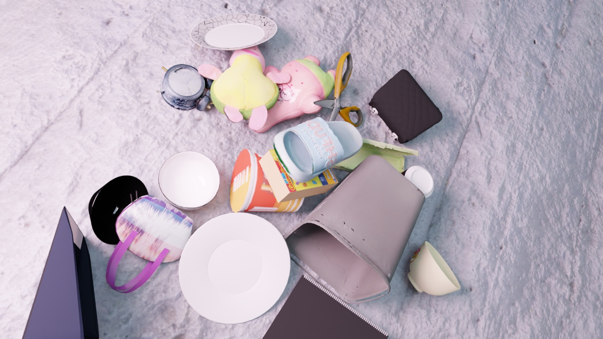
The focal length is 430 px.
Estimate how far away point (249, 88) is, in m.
0.86
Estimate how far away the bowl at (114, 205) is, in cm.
76.9
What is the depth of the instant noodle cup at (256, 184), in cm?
86.0
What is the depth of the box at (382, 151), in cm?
98.5
